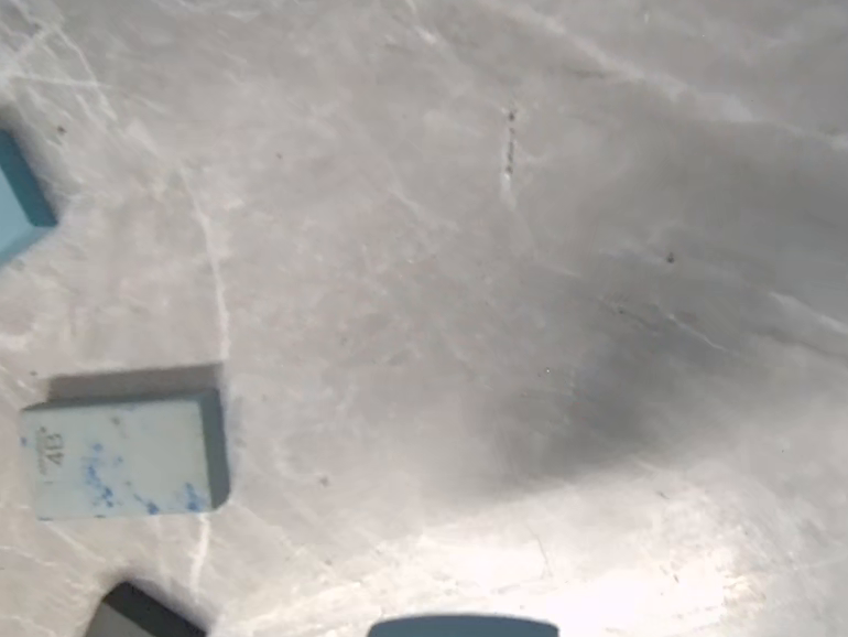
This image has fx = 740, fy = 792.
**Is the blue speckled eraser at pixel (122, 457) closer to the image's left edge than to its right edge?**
yes

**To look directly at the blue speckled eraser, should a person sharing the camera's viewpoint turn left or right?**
left

